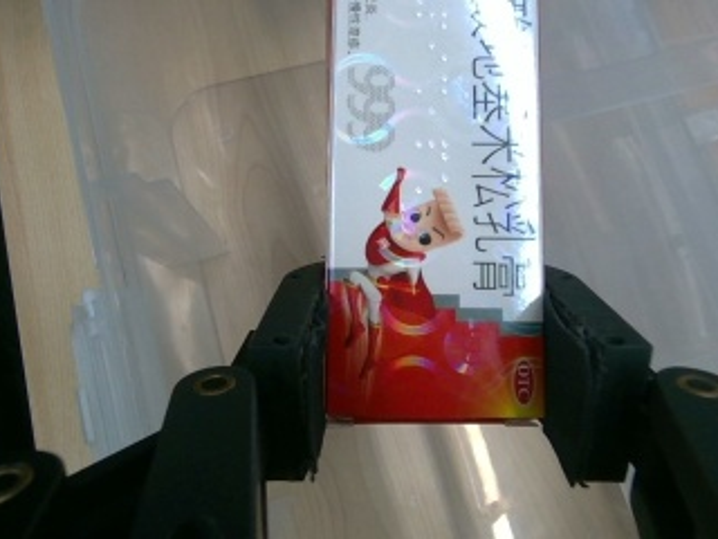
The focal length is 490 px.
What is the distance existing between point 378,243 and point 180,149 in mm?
206

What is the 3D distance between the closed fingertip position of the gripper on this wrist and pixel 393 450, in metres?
0.145

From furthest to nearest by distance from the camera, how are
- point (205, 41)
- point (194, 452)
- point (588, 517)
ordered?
point (205, 41) > point (588, 517) > point (194, 452)

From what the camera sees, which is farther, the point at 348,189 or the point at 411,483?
the point at 411,483

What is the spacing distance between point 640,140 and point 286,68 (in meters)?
0.206

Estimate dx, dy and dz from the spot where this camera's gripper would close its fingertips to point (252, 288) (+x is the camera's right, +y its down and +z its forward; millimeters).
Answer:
(-67, 3, 136)

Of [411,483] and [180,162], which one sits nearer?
[411,483]

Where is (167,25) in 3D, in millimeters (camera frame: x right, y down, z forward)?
(-107, -137, 277)

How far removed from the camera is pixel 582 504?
9.04 inches

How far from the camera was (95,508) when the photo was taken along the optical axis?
63mm

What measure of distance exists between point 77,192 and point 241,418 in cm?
23.9

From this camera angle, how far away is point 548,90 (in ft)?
0.905

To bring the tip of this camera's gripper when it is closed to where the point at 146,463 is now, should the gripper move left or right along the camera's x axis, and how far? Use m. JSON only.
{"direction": "left", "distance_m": 0.043}

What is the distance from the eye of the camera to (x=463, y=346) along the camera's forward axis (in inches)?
3.46

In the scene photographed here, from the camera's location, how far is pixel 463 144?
0.091 metres

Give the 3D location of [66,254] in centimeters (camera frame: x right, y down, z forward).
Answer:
(-14.5, -0.7, 24.9)

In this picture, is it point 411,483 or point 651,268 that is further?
point 651,268

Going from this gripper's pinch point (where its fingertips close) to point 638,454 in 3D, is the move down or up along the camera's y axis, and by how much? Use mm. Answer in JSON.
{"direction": "down", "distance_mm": 22}

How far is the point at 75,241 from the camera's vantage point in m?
0.250

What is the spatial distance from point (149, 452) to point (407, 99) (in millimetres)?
73

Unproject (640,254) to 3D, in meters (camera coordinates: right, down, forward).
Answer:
(0.153, -0.008, 0.256)

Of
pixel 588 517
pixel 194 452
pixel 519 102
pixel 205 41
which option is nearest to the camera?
pixel 194 452

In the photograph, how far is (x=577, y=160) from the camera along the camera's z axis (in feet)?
0.875

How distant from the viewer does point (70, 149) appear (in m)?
0.260

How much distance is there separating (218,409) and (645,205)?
27.1 centimetres

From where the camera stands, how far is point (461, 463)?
0.232 meters
